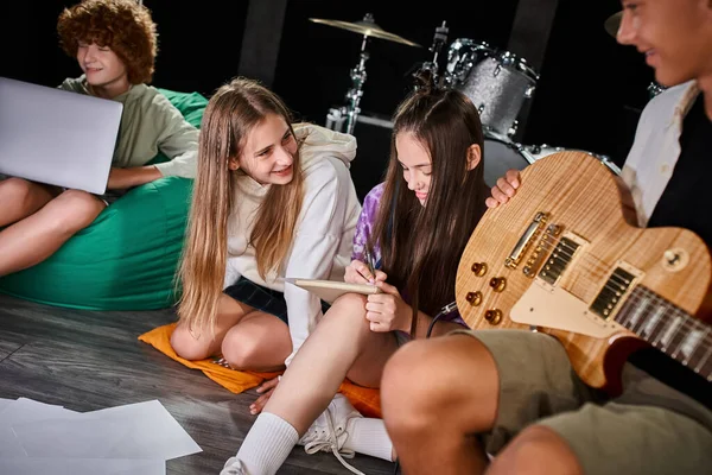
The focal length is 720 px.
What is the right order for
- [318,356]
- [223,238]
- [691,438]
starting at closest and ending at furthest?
[691,438] < [318,356] < [223,238]

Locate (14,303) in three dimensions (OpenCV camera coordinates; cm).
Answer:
(-117, 23, 244)

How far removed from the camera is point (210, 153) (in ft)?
6.86

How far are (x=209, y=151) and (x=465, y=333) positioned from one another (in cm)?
113

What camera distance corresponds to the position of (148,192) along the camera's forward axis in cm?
260

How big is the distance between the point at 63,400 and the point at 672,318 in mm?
1522

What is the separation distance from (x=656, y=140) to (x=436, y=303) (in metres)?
0.73

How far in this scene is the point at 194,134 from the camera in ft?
9.46

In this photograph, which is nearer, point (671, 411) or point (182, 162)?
point (671, 411)

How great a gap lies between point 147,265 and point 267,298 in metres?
0.57

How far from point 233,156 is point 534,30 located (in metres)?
4.08

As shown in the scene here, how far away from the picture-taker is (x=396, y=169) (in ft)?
6.16

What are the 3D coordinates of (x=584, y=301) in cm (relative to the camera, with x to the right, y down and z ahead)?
(39, 11, 121)

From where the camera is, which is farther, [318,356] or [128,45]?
[128,45]

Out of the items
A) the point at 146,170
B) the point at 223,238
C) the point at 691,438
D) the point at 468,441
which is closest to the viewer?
the point at 691,438

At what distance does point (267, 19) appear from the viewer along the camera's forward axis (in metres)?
5.62

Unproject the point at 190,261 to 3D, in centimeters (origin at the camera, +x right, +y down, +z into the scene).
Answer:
(-49, 7, 213)

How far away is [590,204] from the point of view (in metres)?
1.29

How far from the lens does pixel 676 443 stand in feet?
3.35

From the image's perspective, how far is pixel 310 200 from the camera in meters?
2.08

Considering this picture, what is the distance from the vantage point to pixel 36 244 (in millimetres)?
2369

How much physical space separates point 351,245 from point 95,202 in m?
0.91

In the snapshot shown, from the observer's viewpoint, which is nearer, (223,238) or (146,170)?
(223,238)
